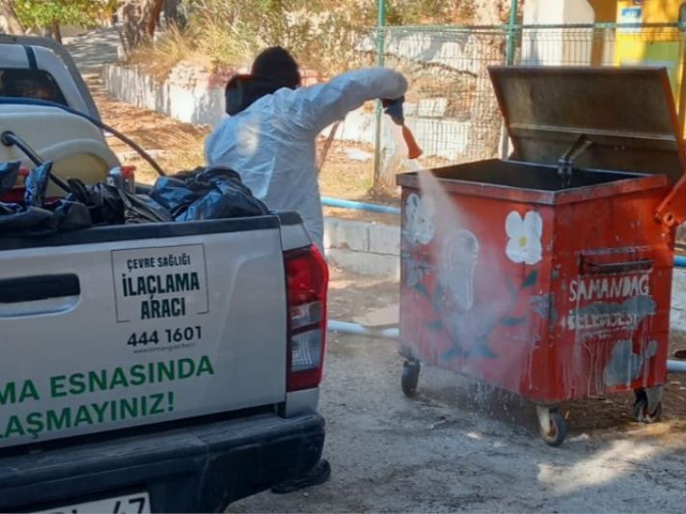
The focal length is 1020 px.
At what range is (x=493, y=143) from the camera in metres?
10.4

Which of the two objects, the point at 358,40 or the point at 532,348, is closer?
the point at 532,348

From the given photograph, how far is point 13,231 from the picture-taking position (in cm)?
284

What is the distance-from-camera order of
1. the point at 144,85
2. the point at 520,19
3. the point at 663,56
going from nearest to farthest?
the point at 663,56, the point at 520,19, the point at 144,85

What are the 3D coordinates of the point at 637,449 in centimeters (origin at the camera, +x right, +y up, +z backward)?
(148, -97, -512)

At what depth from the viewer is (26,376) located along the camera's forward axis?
2817 millimetres

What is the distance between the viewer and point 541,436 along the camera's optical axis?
525 centimetres

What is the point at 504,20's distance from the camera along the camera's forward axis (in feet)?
43.6

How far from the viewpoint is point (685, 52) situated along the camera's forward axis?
7.93m

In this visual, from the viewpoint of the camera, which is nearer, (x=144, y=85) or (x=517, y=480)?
(x=517, y=480)

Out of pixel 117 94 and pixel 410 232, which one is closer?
pixel 410 232

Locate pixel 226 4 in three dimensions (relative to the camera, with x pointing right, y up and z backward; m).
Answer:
(-1.98, 4.28, -17.27)

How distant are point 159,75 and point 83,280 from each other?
1608cm

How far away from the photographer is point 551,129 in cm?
590

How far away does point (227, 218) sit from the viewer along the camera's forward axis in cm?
323

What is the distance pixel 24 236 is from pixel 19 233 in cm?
2

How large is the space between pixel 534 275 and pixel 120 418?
252cm

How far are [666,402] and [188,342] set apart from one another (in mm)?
3644

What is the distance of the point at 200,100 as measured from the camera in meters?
16.6

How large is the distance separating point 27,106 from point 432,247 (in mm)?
2285

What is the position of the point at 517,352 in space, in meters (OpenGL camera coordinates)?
(0.87, -0.47, -5.04)

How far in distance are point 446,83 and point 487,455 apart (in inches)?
279

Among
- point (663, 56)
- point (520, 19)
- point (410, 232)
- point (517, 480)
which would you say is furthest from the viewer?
point (520, 19)
